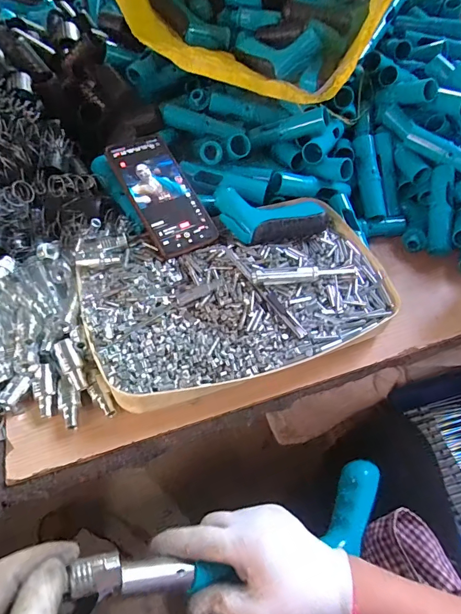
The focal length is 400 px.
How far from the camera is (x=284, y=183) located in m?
0.527

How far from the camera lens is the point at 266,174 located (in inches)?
21.20

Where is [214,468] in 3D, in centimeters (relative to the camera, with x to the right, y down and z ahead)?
(-3.6, 37.3, 93.3)

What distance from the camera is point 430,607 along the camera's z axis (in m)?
0.309

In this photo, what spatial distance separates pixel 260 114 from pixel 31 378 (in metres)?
0.470

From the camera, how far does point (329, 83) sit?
0.534 meters

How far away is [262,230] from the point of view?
0.482 meters

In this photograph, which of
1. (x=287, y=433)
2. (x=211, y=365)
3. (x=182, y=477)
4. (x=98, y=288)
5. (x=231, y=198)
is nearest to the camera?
(x=211, y=365)

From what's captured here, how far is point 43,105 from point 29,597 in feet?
1.784

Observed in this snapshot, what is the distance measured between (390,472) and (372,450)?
0.035 meters

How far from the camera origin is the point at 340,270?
478mm

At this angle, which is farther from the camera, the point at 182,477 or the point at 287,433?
the point at 182,477

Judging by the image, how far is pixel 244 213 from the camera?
49.0 cm

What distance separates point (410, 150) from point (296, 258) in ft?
0.849

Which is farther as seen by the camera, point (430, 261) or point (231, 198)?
point (430, 261)

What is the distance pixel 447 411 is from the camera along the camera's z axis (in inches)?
27.59

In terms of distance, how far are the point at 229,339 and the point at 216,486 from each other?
63.7 cm

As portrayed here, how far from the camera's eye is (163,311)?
1.362 feet

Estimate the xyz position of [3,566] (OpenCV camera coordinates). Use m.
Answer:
(-0.144, 0.164, 0.259)

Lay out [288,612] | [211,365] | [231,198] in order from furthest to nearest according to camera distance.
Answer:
1. [231,198]
2. [211,365]
3. [288,612]

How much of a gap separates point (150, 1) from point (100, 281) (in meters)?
0.479

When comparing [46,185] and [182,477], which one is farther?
[182,477]

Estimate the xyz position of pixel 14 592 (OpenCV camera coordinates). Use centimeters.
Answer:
(-13.4, 17.7, 25.4)
